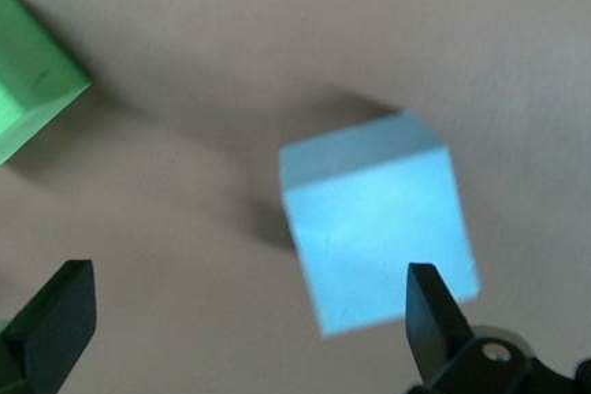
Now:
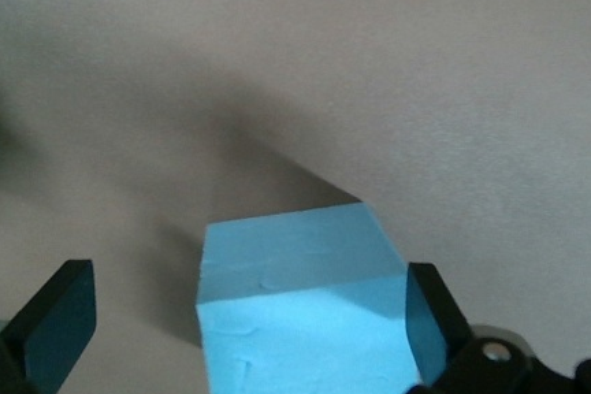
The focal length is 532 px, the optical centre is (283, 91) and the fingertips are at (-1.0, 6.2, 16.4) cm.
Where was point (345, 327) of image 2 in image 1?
[400, 198]
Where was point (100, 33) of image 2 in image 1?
[170, 5]
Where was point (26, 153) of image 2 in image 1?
[128, 110]
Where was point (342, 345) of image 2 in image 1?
[400, 211]
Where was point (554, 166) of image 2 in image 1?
[572, 70]
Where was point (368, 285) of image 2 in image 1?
[414, 162]
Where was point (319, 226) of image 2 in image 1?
[371, 135]
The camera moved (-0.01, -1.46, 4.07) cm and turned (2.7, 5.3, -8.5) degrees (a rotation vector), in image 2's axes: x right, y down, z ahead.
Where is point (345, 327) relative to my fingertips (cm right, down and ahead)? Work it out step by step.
Match in image 1: (400, 198)
Lens distortion: small
Without the rotation = (400, 198) rotated by (-2.7, -5.3, 8.5) degrees = (332, 235)
Shift in y = 235 - 327 = -92 px
Pixels from centre = 235 - 91 = 144 px
Depth = (focal length * move down - pixels from centre * move ahead) / shift = (532 * (-1.46) - 144 * 4.07) / (-92) = (-776.72 - 586.08) / (-92) = -1362.8 / (-92) = 14.8 cm
Right of the camera = (x - centre x) * depth / focal length = (345 - 283) * 14.8 / 532 = 1.7 cm
Down from the camera = (y - centre y) * depth / focal length = (327 - 91) * 14.8 / 532 = 6.6 cm
From the fingertips = (right, down, depth) - fingertips = (1.7, 6.6, 14.8) - (-1.0, 6.2, 16.4) = (2.7, 0.4, -1.6) cm
Between the fingers? maybe
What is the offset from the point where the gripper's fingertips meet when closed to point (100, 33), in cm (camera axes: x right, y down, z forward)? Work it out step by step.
Match in image 1: (170, 5)
Lens distortion: small
Without the rotation = (170, 5) rotated by (-2.7, -5.3, 8.5) degrees = (131, 9)
Shift in x = 131 - 100 = 31 px
Pixels from centre = 131 - 283 = -152 px
Depth = (focal length * move right - pixels from centre * move ahead) / shift = (532 * (-0.01) - (-152) * 4.07) / 31 = (-5.32 - (-618.64)) / 31 = 613.32 / 31 = 19.8 cm
Right of the camera = (x - centre x) * depth / focal length = (100 - 283) * 19.8 / 532 = -6.8 cm
Down from the camera = (y - centre y) * depth / focal length = (33 - 91) * 19.8 / 532 = -2.2 cm
From the fingertips = (right, down, depth) - fingertips = (-6.8, -2.2, 19.8) - (-1.0, 6.2, 16.4) = (-5.8, -8.4, 3.4) cm
Between the fingers? no
